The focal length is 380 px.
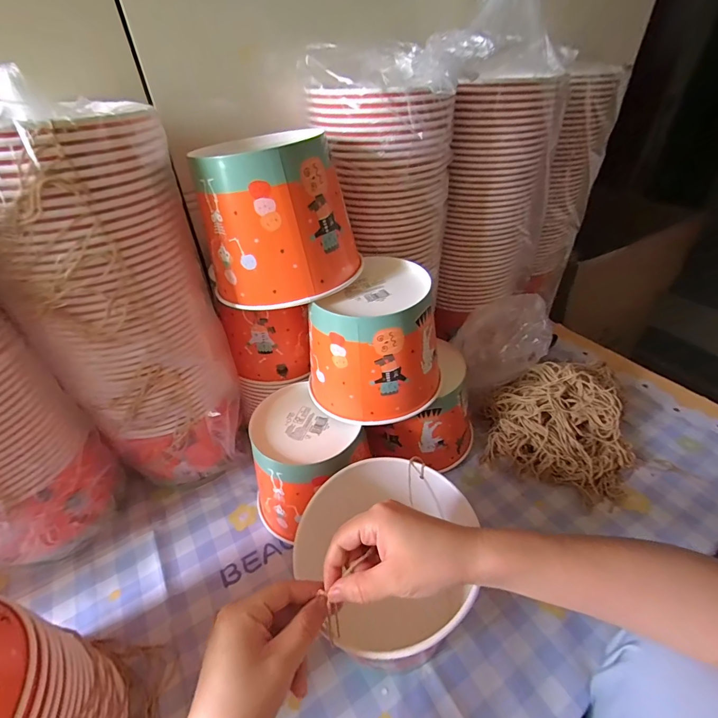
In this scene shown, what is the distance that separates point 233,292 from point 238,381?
0.14 m

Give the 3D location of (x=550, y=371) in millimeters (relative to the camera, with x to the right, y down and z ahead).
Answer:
(284, 18, 561)

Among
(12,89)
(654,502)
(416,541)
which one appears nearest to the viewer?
(416,541)

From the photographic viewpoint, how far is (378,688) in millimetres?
356

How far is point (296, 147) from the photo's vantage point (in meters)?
0.32

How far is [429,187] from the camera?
1.414 feet

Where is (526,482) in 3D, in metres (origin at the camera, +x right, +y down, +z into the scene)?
(0.232, 0.172, 0.523)

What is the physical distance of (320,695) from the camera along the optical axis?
1.157 feet

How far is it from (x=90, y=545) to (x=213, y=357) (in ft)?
1.00

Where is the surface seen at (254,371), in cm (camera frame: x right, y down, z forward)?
(-14.0, 1.7, 50.3)

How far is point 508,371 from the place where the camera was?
22.61 inches

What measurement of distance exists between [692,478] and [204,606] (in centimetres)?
65.9

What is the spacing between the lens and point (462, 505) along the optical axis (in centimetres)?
36.1

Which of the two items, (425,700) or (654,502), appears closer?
(425,700)

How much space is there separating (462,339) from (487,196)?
7.87 inches

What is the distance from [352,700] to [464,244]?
0.55 m

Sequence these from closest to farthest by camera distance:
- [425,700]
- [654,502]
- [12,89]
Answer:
[12,89], [425,700], [654,502]

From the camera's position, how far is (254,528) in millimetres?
485

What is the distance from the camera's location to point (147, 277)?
1.129ft

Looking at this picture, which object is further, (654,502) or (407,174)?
(654,502)

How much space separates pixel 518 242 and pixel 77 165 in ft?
1.74

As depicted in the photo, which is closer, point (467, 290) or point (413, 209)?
point (413, 209)

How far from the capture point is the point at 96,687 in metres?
0.31
